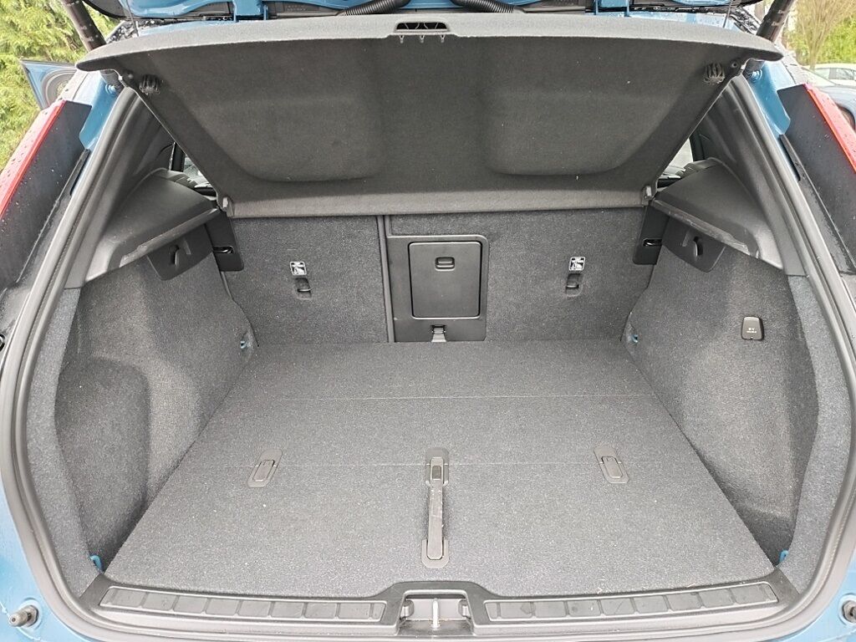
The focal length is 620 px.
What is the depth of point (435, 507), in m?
1.069
